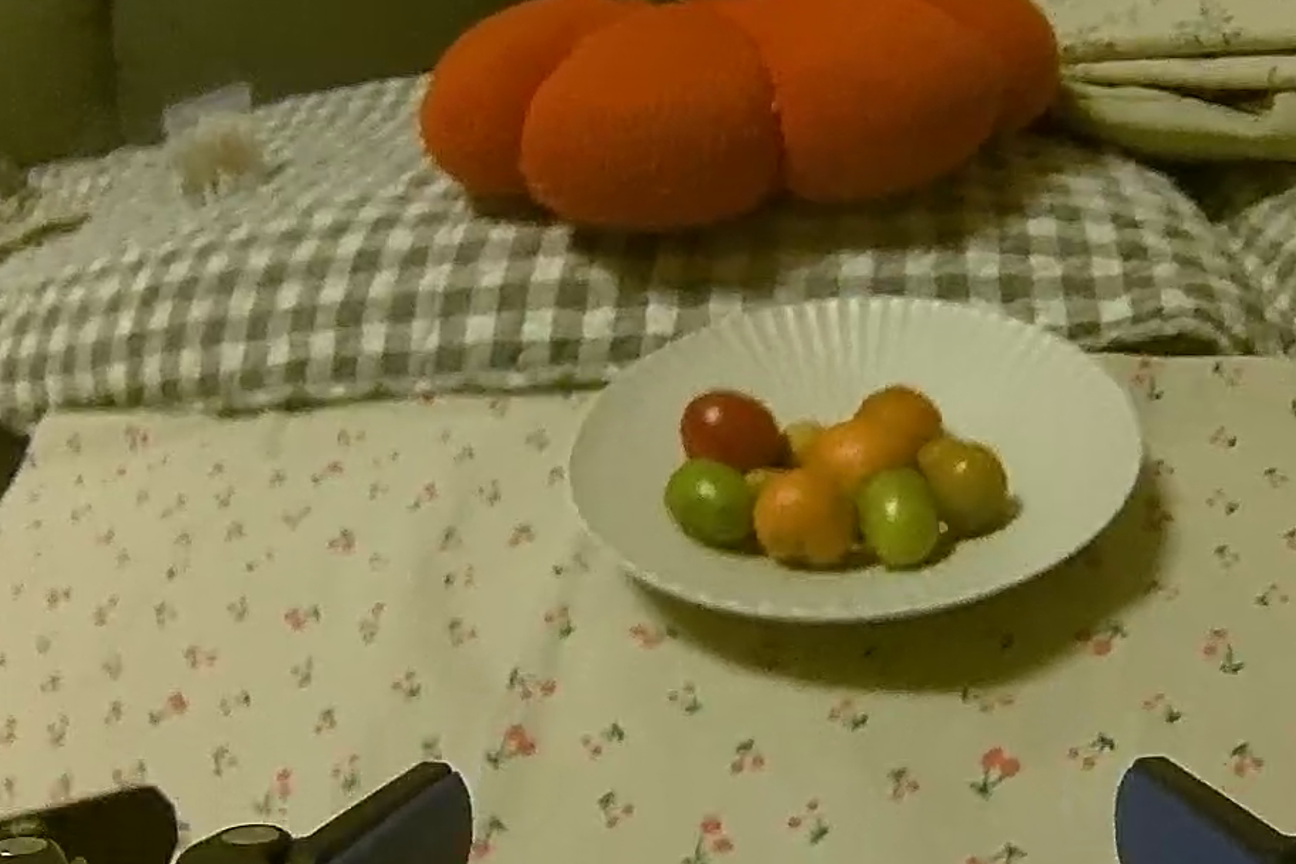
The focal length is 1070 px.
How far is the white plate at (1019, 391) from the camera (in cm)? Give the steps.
True size ≈ 21.0 cm
Edges: (572, 495), (1137, 425)
Apparent size = √((1137 − 572)² + (495 − 425)²) = 569 px
Distance = focal length × true size ÷ apparent size = 1070 × 21.0 ÷ 569 = 39.5 cm
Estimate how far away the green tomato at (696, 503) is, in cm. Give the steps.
True size ≈ 3.1 cm
Edges: (665, 503), (752, 503)
Apparent size = 752 − 665 = 87 px
Distance = focal length × true size ÷ apparent size = 1070 × 3.1 ÷ 87 = 38.1 cm
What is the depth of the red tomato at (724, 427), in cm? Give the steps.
True size ≈ 4.0 cm
Edges: (682, 416), (783, 443)
Apparent size = √((783 − 682)² + (443 − 416)²) = 105 px
Distance = focal length × true size ÷ apparent size = 1070 × 4.0 ÷ 105 = 40.8 cm
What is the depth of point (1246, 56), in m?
0.556
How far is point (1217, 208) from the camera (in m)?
0.644
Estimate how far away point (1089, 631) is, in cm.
35.0
